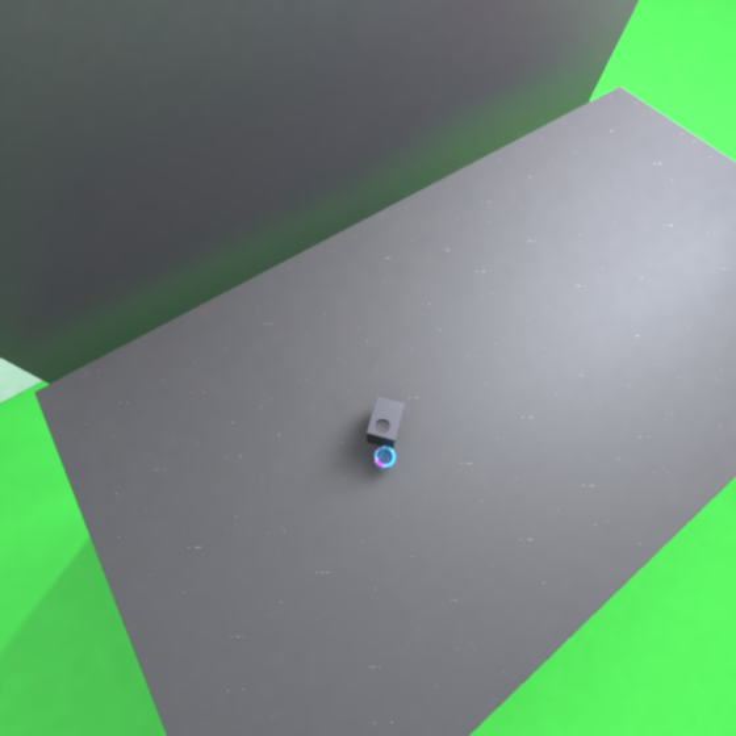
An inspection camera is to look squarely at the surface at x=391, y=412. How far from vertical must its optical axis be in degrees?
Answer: 1
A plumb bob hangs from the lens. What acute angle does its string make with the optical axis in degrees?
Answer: 25
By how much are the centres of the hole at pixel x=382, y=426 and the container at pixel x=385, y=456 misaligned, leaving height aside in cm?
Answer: 4
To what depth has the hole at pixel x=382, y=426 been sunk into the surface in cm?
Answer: 1
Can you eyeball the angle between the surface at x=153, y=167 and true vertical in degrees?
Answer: 0
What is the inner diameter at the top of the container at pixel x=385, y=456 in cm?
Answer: 3
